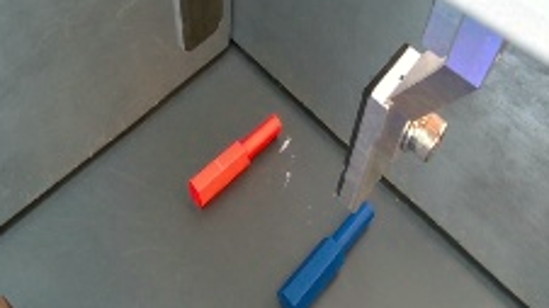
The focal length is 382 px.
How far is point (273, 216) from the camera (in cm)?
33.6
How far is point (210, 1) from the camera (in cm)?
16.9
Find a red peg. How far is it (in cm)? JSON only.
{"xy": [239, 163], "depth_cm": 34.3}
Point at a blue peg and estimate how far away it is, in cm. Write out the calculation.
Position in the image: (324, 260)
Edge pixels: (314, 249), (338, 269)
Size in the image = √((338 - 314)² + (269 - 249)²) = 31 px
True size ≈ 2.3 cm
Distance = focal length · true size / size in the image = 382 · 2.3 / 31 = 28.3 cm
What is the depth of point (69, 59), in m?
0.345
